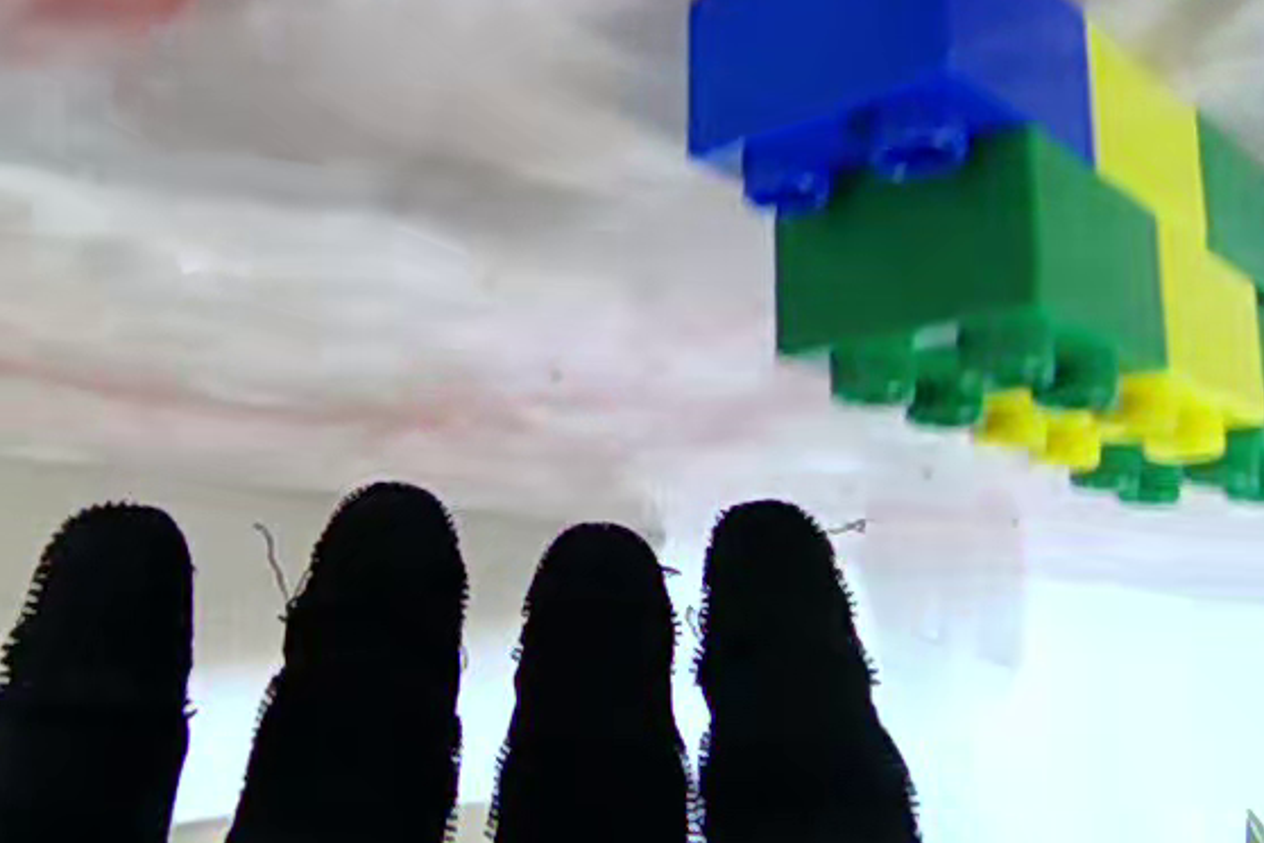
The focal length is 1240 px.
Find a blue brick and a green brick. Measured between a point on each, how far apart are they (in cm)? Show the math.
Blue brick: at (889, 48), depth ≈ 11.8 cm
Green brick: at (968, 286), depth ≈ 12.5 cm
Offset in the image plane ≈ 2.4 cm
Depth offset = 12.5 - 11.8 = 0.7 cm
Straight-line distance = √(offset in the image plane² + depth offset²) = √(2.4² + 0.7²) = 2.5 cm
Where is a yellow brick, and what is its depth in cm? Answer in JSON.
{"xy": [1149, 162], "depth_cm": 14.7}
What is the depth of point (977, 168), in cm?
12.6
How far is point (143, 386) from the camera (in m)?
0.336
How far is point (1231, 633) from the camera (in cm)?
79.5
